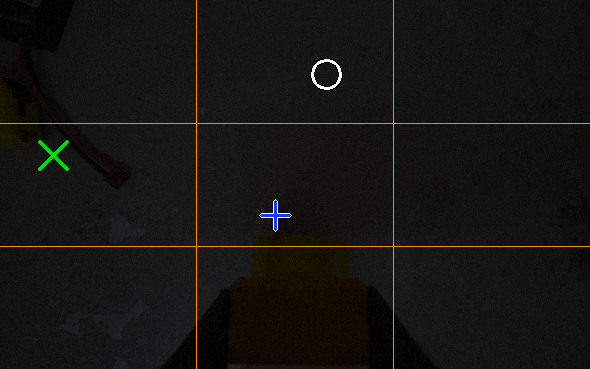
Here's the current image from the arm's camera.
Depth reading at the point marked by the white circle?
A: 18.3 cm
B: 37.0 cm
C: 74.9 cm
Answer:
A
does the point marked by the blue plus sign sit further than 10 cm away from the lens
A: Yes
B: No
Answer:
A
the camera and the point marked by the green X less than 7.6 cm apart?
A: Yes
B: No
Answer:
B
